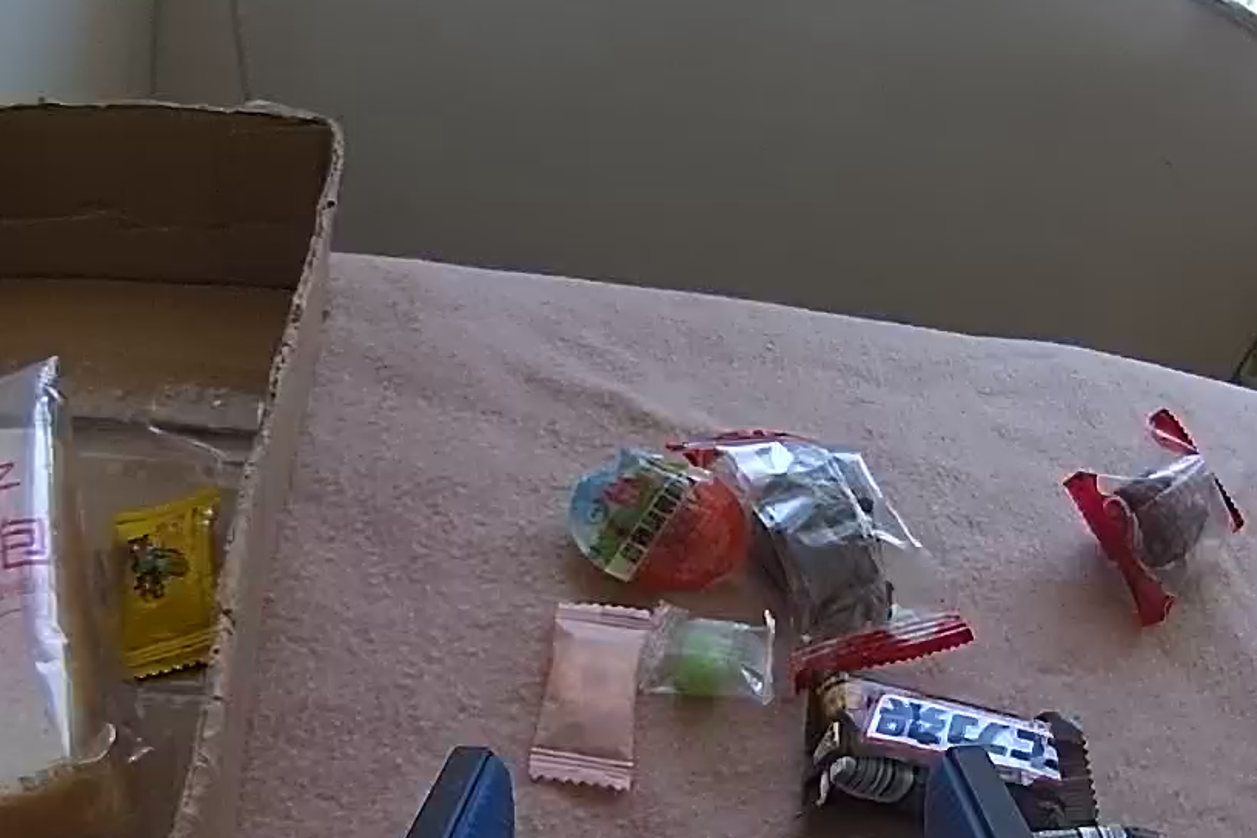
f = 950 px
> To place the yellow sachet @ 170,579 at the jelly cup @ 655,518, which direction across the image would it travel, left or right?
Right.
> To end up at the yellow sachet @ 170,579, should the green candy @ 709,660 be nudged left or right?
Left.
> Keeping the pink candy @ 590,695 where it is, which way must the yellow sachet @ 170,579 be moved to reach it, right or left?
Right.
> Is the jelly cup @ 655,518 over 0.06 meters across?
No.
